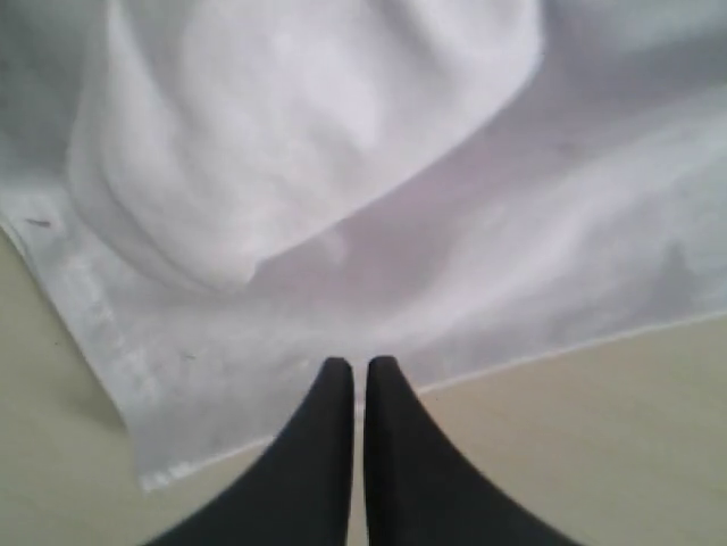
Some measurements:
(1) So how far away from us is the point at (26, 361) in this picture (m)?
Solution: 0.235
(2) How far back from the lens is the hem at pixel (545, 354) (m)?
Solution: 0.183
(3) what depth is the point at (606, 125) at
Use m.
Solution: 0.161
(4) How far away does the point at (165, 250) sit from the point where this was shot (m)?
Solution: 0.200
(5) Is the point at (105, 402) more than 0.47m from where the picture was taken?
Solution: nope
